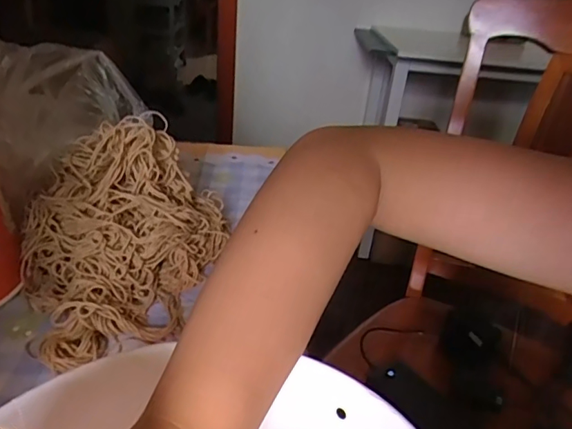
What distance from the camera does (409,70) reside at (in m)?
1.570

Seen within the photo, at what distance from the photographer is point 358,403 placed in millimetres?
187

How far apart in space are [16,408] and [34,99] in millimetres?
464

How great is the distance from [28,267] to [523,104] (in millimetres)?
2179

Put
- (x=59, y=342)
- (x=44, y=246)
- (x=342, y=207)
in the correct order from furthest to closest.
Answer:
(x=44, y=246), (x=59, y=342), (x=342, y=207)

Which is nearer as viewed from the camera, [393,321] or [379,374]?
[379,374]

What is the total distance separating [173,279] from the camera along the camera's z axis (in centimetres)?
44.0

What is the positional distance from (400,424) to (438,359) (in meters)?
0.648

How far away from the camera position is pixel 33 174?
1.608 ft

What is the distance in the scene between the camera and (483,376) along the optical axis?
0.756 metres

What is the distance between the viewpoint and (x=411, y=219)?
0.225 m

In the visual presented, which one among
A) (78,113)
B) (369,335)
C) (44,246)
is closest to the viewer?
(44,246)

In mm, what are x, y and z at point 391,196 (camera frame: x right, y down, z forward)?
(48, -8, 225)

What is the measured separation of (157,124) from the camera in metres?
0.477

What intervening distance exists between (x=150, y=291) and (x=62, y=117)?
0.267 metres

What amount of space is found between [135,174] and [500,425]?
60.6 centimetres

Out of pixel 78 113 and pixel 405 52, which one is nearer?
pixel 78 113

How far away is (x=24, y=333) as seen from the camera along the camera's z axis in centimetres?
38.5

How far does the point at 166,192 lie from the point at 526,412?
589mm

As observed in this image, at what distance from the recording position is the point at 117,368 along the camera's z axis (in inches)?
7.57

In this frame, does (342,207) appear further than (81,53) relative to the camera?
No

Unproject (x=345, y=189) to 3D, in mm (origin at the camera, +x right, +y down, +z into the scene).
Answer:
(26, -11, 216)

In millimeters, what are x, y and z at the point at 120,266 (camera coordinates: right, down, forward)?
(-142, 45, 421)
